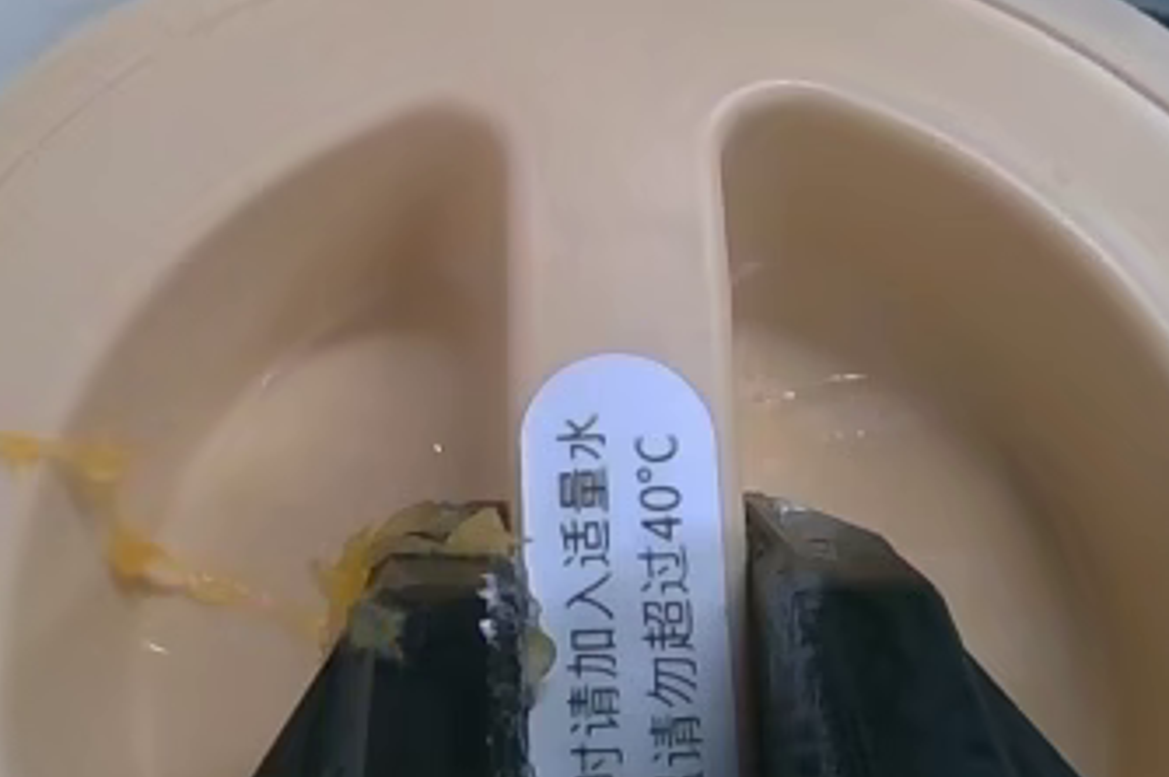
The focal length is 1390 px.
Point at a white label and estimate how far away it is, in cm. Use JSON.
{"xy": [621, 677], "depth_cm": 8.6}
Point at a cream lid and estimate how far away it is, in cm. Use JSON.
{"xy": [1118, 467], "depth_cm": 10.9}
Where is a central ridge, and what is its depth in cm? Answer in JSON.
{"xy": [614, 260], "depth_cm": 10.2}
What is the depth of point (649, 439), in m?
0.094
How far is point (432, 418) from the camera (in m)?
0.117
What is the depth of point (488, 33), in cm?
11.4
